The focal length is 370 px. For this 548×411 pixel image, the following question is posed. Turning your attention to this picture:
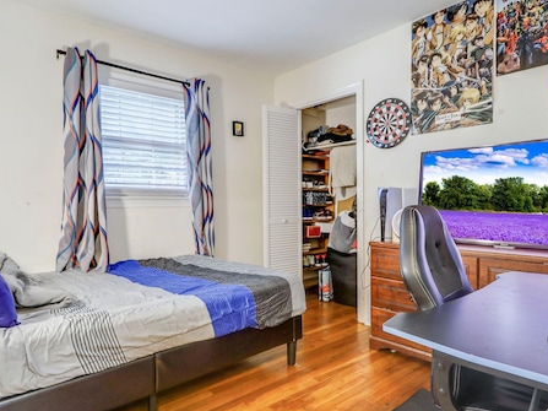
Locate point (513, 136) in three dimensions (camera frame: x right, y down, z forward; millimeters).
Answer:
(1639, -468, 2588)

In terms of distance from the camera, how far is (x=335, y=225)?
4353 millimetres

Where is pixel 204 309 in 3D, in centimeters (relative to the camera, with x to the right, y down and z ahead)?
(-39, 57, 201)

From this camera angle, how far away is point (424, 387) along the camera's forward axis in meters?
2.23

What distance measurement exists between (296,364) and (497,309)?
1.70 metres

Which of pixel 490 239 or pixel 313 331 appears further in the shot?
pixel 313 331

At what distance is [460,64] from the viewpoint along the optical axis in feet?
9.35

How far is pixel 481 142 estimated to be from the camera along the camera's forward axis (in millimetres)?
2752

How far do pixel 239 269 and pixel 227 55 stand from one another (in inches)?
87.1

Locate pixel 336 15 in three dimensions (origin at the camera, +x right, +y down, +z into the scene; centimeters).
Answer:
(49, -151, 298)

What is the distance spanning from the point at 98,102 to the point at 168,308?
1.94 metres

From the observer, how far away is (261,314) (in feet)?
7.44

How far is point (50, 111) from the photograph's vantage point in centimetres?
289

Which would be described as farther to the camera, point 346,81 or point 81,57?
point 346,81

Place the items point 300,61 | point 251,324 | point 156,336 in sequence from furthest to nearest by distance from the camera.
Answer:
1. point 300,61
2. point 251,324
3. point 156,336

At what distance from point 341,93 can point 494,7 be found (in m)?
1.39

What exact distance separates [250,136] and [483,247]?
8.42 feet

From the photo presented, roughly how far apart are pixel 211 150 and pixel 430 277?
2.90 meters

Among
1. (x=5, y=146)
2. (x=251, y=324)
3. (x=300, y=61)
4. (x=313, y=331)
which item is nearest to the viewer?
(x=251, y=324)

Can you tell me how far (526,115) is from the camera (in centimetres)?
253

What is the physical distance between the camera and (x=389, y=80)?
10.8ft

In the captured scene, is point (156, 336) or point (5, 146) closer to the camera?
point (156, 336)

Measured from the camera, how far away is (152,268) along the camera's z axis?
294cm
